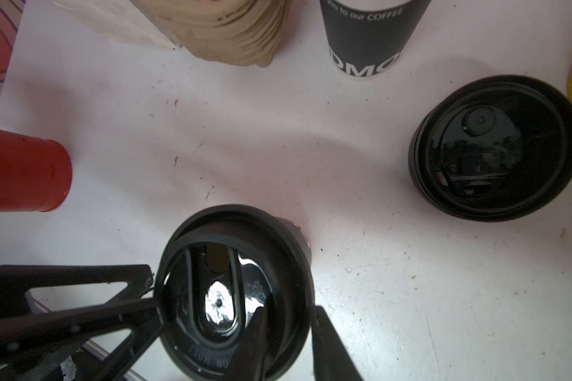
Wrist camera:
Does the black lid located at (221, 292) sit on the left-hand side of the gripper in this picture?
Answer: yes
